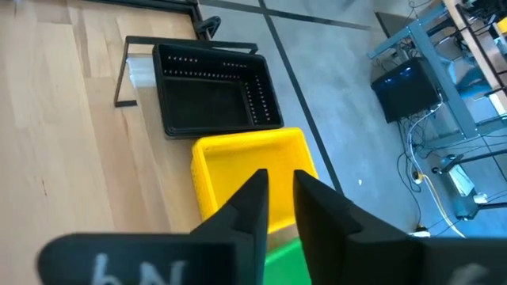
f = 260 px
is the robot hand on the right or left of the yellow basket near (231, 155) in this shot?
right
Should the robot shift its gripper right or left to make more space between the gripper and the black basket near (217, 97)?
right
After a forward step of 0.3m, would the gripper's fingertips sit beyond the yellow basket near (231, 155)?
Yes.
